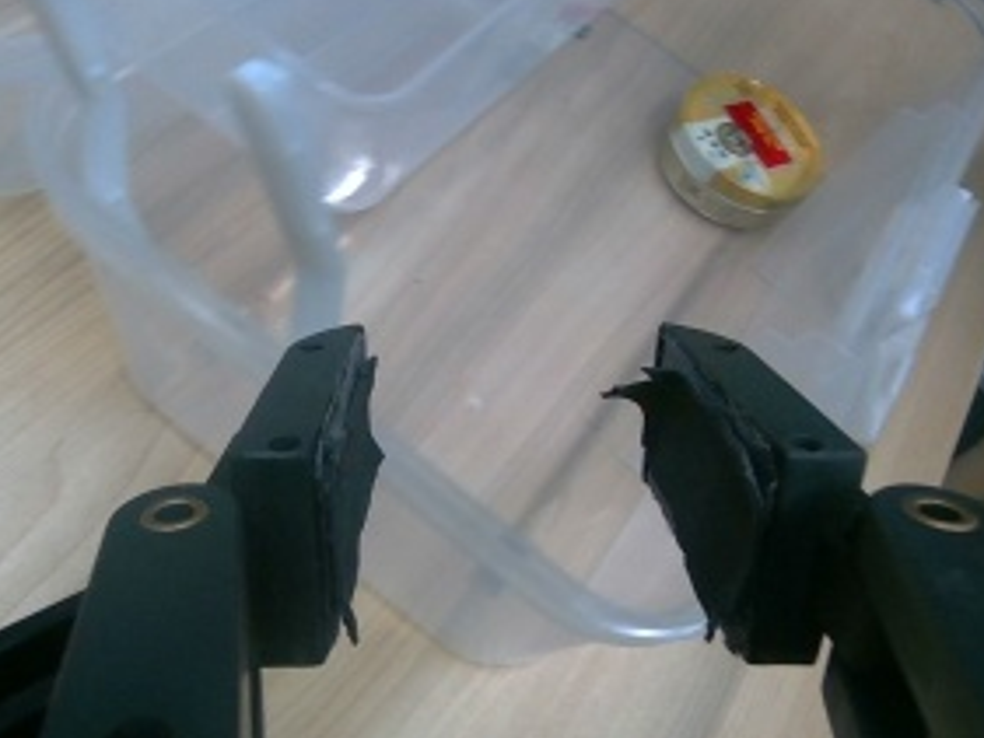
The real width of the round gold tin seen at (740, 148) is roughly 3 inches.
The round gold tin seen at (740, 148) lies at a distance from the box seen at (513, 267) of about 5 inches.
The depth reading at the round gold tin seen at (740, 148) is 13 inches.
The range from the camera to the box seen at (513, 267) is 12 inches.
